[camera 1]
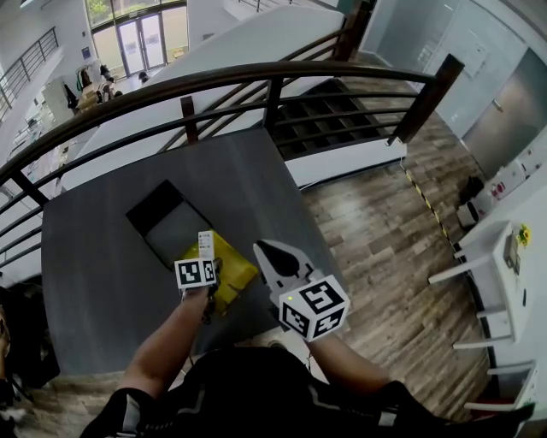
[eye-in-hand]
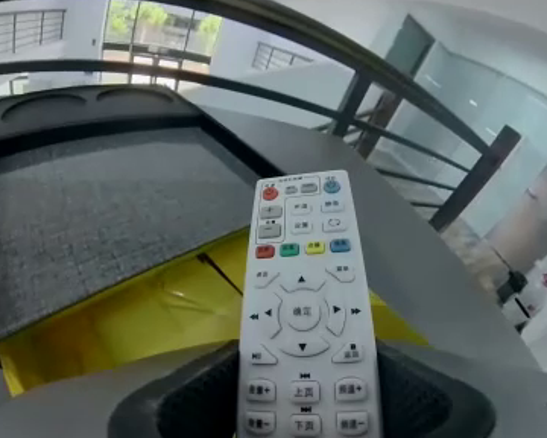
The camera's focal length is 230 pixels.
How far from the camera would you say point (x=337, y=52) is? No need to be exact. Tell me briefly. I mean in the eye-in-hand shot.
It's about 0.6 meters away.

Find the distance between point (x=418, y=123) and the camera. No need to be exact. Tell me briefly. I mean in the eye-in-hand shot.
Somewhere near 4.2 meters.

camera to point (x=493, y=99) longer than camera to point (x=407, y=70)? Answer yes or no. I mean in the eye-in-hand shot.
no

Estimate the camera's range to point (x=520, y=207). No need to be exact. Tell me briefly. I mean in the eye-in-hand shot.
Somewhere near 2.5 meters.

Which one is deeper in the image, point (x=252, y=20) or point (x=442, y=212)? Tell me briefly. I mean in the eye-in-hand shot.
Point (x=442, y=212) is the more distant one.

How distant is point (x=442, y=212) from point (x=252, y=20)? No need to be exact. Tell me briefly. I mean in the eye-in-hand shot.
~2.1 meters

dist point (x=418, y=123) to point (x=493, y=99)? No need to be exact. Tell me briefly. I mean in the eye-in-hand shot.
About 1.6 meters apart.

